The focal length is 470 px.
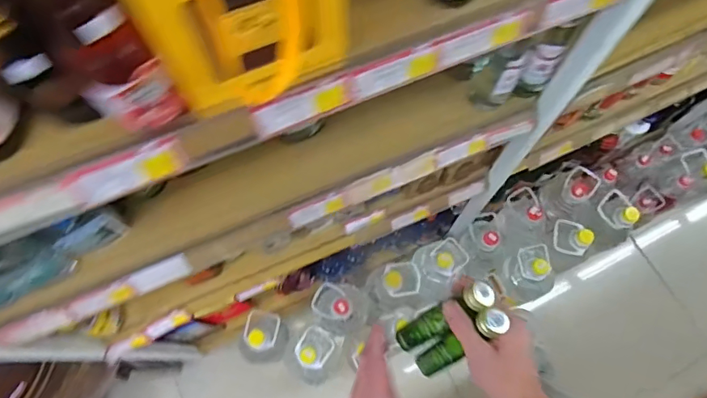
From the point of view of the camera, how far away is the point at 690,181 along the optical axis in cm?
141.9

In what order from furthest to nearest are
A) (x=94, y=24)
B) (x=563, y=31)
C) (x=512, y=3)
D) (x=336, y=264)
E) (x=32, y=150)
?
1. (x=336, y=264)
2. (x=563, y=31)
3. (x=512, y=3)
4. (x=32, y=150)
5. (x=94, y=24)

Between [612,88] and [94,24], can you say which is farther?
[612,88]

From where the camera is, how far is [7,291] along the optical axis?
61.5cm

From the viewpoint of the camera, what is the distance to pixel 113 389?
145.9cm

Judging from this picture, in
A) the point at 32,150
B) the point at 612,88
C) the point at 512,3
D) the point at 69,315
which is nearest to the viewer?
the point at 32,150

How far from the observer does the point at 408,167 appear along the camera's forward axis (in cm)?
72.3

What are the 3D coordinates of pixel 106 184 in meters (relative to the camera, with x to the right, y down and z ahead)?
(-0.220, -0.013, 0.416)

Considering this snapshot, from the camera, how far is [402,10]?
448 millimetres

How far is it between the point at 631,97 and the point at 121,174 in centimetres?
103.6

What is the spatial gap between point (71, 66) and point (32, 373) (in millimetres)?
734

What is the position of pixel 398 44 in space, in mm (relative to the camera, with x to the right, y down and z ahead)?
(41, -139, 423)

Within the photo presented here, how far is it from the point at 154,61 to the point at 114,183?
13.8 cm

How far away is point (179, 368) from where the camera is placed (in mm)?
1530

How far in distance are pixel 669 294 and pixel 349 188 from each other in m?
1.755

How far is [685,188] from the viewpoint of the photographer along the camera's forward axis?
4.642 ft

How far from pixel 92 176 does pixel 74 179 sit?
0.046ft

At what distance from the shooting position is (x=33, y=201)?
399mm

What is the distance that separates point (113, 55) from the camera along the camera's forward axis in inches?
12.99

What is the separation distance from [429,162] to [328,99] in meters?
0.325

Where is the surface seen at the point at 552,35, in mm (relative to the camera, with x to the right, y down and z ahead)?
(261, -213, 611)

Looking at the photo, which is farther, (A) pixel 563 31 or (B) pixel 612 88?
(B) pixel 612 88

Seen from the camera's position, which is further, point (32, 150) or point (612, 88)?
point (612, 88)
